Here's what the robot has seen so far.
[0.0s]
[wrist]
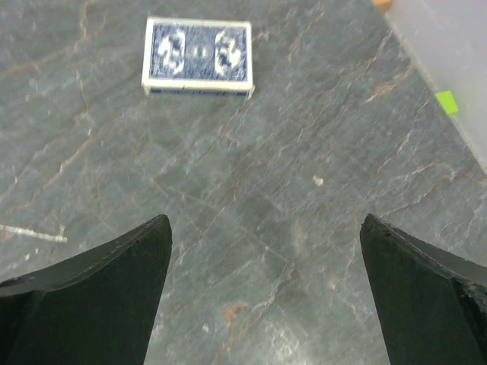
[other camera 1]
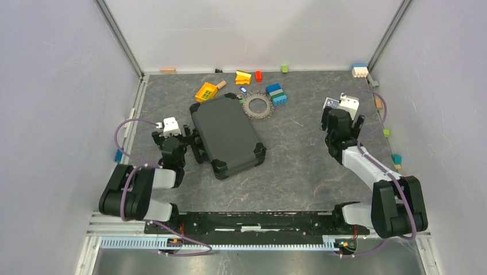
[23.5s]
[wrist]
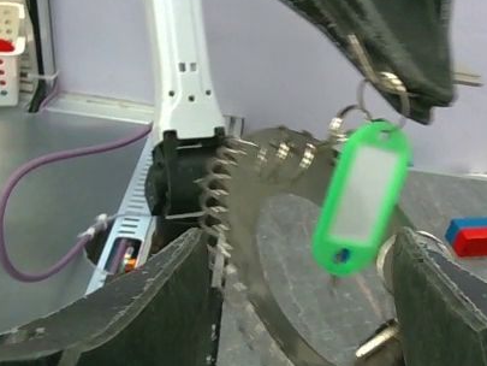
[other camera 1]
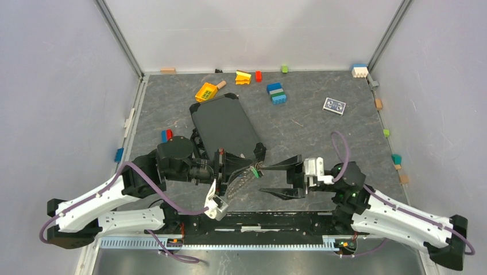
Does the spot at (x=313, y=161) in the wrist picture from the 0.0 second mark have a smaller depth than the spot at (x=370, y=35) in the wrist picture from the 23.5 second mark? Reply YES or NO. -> NO
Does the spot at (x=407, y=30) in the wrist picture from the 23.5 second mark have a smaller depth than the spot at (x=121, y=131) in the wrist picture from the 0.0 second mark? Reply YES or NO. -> YES
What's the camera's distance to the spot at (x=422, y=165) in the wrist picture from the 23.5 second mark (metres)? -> 0.862 m
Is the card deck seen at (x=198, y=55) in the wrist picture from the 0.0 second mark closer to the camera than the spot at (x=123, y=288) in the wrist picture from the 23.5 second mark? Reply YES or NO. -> NO
